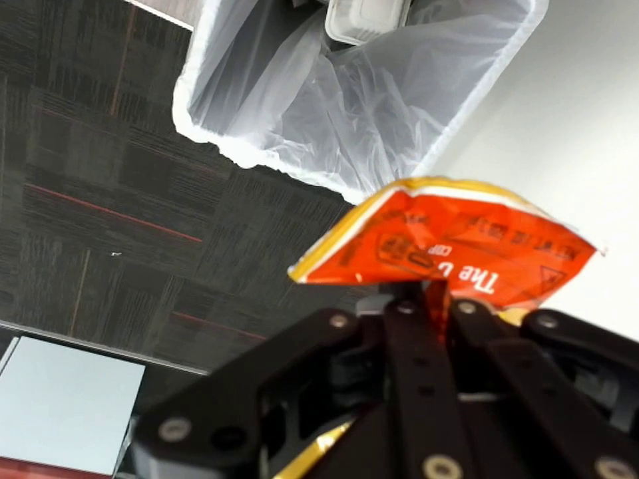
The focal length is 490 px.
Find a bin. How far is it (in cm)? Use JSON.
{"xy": [347, 115], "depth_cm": 78.7}
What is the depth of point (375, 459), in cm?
8.1
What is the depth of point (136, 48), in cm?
133.2
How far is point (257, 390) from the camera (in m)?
0.10
